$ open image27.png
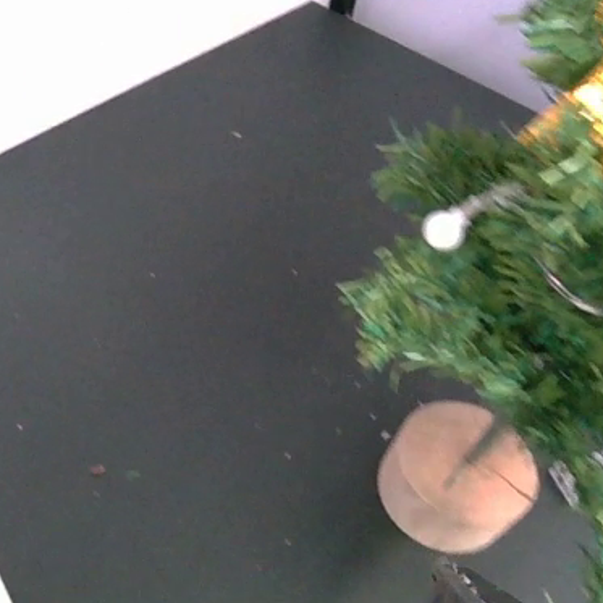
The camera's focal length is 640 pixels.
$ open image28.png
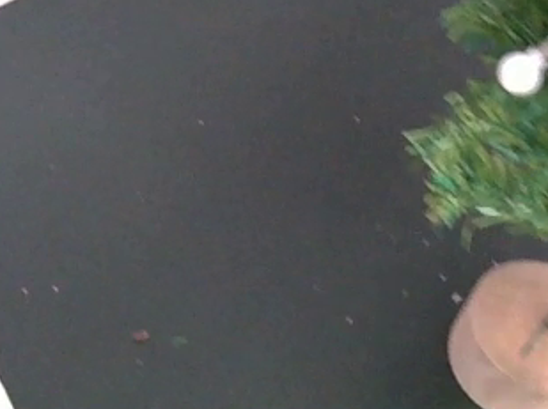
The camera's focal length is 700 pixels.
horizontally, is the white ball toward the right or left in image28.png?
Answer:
right
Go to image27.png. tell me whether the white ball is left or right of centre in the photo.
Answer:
right
